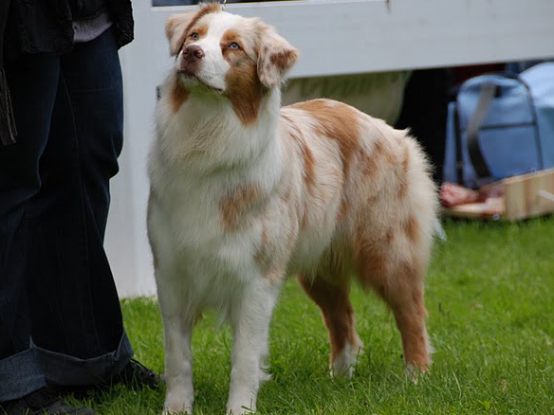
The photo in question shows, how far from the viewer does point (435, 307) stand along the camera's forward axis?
30.1 feet

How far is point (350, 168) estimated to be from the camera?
6830 millimetres

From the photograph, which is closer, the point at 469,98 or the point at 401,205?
the point at 401,205

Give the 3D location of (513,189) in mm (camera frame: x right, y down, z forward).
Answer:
(1563, -122, 12395)

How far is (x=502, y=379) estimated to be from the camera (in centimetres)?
655

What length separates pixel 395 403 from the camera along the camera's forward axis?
6.03m

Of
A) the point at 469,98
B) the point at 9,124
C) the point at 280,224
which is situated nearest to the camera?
the point at 9,124

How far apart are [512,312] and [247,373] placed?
303 cm

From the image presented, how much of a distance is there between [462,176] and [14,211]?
8001 mm

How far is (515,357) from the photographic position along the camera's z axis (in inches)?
281

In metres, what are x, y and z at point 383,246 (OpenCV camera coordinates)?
(0.40, 0.15, 6.95)

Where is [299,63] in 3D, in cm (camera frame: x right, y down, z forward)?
(12, -78, 1015)

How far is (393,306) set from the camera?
7110 mm

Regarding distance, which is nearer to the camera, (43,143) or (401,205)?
(43,143)

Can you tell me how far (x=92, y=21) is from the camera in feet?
18.6

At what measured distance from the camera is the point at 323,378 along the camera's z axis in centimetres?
685

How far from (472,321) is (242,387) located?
9.08 ft

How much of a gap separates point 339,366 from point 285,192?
54.2 inches

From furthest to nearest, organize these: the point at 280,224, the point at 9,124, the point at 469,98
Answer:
the point at 469,98 → the point at 280,224 → the point at 9,124

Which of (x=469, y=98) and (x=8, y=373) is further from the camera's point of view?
(x=469, y=98)

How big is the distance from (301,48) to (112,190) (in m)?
1.59

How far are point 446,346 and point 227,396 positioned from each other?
142 cm

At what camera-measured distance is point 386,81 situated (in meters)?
11.8
